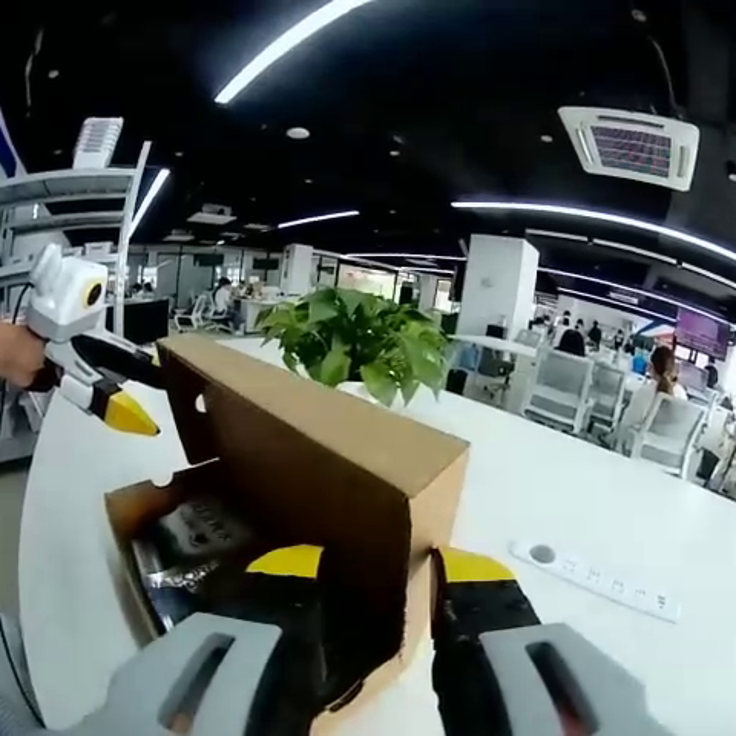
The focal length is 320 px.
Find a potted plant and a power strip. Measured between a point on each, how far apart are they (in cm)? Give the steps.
Potted plant: pixel (358, 345), depth ≈ 57.7 cm
Power strip: pixel (595, 580), depth ≈ 31.1 cm
Difference across the image ≈ 47.2 cm
Depth difference = 57.7 − 31.1 = 26.6 cm
Distance = √(difference across the image² + depth difference²) = √(47.2² + 26.6²) = 54.2 cm
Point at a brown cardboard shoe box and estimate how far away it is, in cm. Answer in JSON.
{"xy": [128, 514], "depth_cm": 25.6}
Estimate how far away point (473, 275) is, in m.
5.333
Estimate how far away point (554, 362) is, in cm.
210.6
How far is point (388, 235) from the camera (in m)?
5.465
